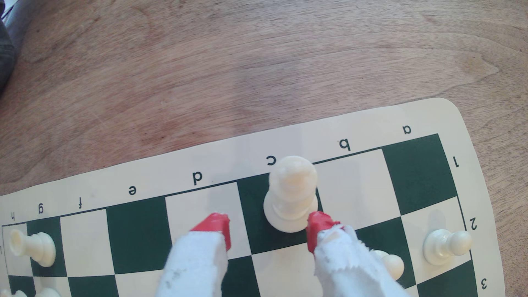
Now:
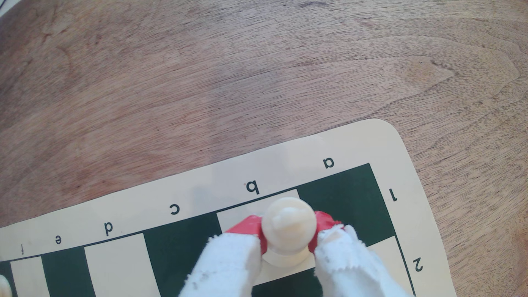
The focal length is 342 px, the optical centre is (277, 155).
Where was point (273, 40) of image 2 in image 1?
[356, 23]
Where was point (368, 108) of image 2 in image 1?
[435, 89]
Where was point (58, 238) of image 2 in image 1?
[132, 188]
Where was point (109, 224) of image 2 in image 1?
[198, 174]
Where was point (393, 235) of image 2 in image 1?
[456, 196]
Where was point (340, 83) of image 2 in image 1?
[413, 66]
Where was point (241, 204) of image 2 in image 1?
[334, 158]
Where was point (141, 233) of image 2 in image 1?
[234, 183]
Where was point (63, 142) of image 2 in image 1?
[145, 94]
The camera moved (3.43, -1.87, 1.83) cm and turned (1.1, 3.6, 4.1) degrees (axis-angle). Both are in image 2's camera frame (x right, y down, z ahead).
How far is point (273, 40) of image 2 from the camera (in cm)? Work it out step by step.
Same point in image 1: (356, 23)
Lens distortion: too large to triangulate
Estimated depth ≈ 18.5 cm
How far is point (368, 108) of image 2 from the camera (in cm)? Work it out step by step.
Same point in image 1: (435, 89)
Lens distortion: too large to triangulate
Estimated depth ≈ 17.0 cm
